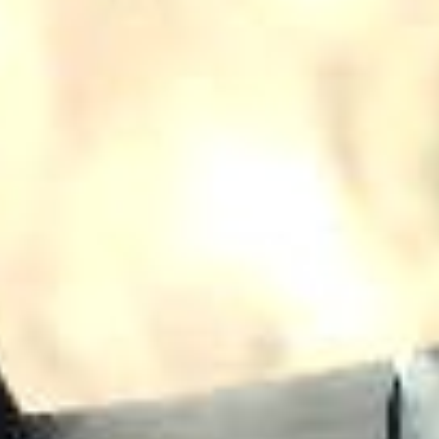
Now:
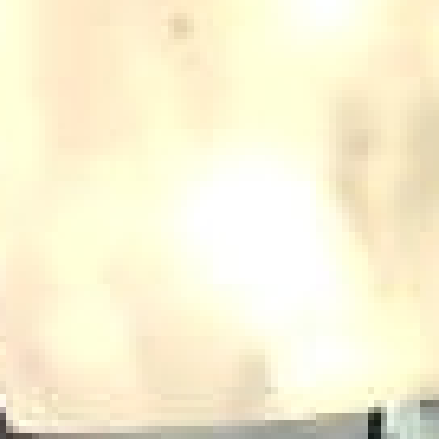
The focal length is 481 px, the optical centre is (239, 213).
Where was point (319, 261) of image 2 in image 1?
[306, 208]
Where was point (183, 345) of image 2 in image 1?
[180, 310]
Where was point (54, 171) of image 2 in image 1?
[36, 147]
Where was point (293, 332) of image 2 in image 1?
[288, 286]
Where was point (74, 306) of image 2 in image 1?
[70, 282]
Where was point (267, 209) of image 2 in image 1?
[247, 159]
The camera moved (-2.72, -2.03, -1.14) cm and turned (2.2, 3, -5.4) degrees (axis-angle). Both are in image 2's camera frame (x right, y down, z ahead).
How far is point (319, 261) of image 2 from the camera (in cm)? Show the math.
Same point in image 1: (306, 208)
Lens distortion: small
Corrected for the turn = (306, 208) rotated by (-2.2, -3, 5.4) degrees = (280, 232)
Disparity in x = 280 − 319 = -39 px
Pixels from centre = 280 − 239 = 41 px
Depth = (focal length × move right − pixels from centre × move ahead) ÷ disparity = (481 × (-2.72) − 41 × (-1.14)) ÷ (-39) = (-1308.32 − (-46.74)) ÷ (-39) = -1261.58 ÷ (-39) = 32.3 cm
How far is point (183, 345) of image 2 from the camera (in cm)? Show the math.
Same point in image 1: (180, 310)
Lens distortion: small
Corrected for the turn = (180, 310) rotated by (-2.2, -3, 5.4) degrees = (144, 323)
Disparity in x = 144 − 183 = -39 px
Pixels from centre = 144 − 239 = -95 px
Depth = (focal length × move right − pixels from centre × move ahead) ÷ disparity = (481 × (-2.72) − (-95) × (-1.14)) ÷ (-39) = (-1308.32 − 108.3) ÷ (-39) = -1416.62 ÷ (-39) = 36.3 cm
